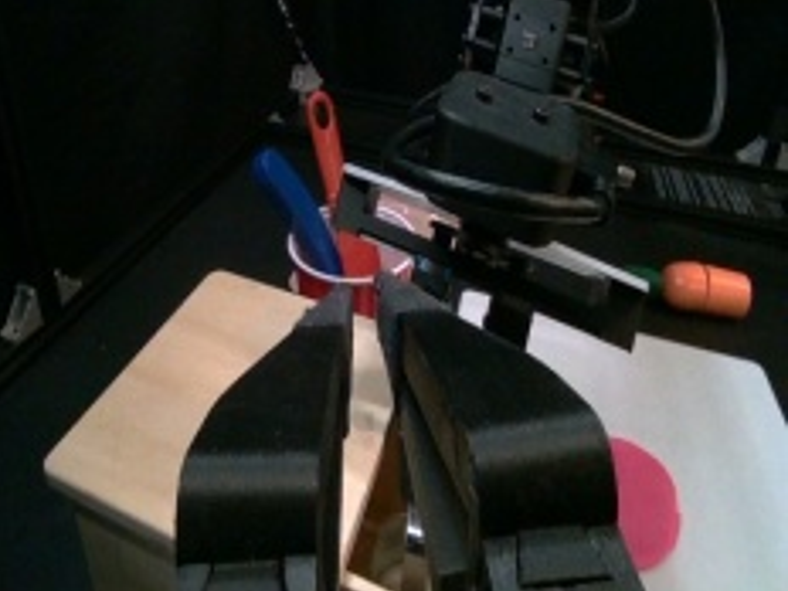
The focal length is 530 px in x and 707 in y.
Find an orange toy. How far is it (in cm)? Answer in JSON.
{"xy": [708, 290], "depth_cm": 50.1}
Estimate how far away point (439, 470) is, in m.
0.11
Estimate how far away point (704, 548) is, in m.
0.34
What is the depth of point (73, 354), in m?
0.47
